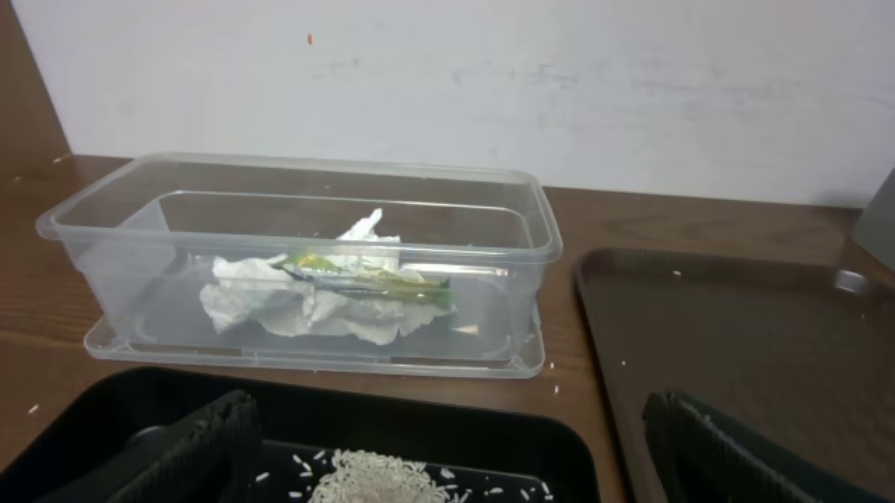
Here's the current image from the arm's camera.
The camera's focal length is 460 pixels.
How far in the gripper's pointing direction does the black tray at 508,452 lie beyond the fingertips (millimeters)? 105
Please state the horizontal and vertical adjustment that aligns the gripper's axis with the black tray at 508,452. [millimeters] right 32, down 137
